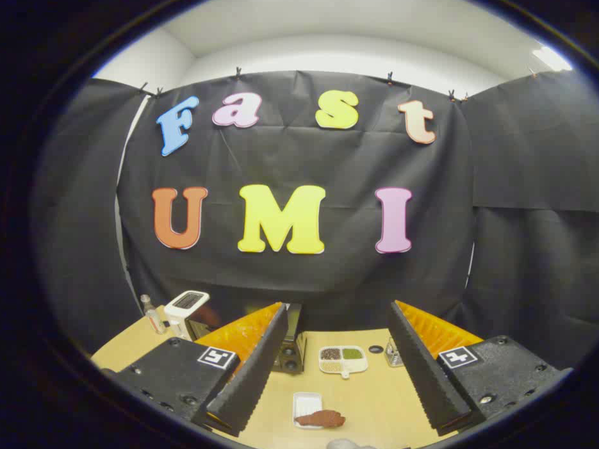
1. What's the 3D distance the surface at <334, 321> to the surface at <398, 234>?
About 20.4 in apart.
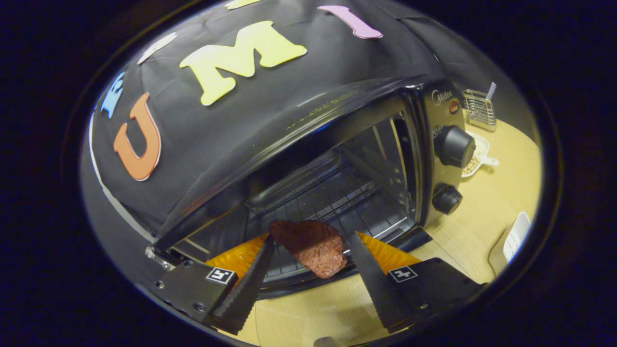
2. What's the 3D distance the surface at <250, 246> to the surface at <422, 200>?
About 6.5 in apart.
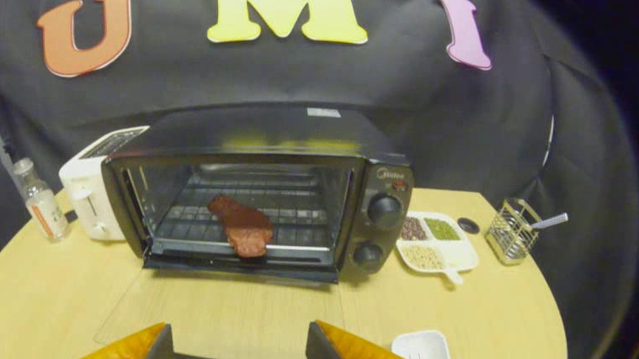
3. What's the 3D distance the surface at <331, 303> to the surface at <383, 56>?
About 23.8 in apart.
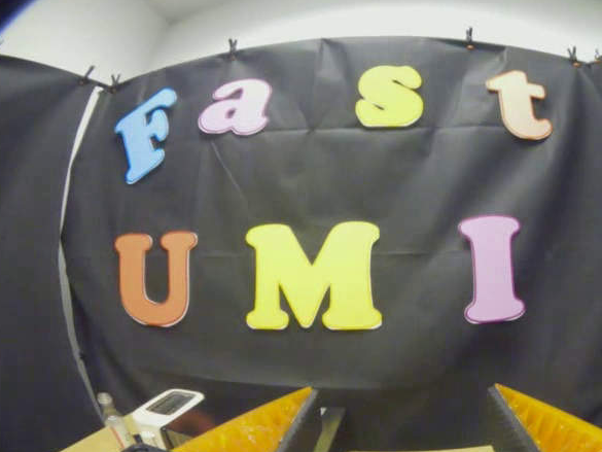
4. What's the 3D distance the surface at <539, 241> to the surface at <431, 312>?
About 13.8 in apart.
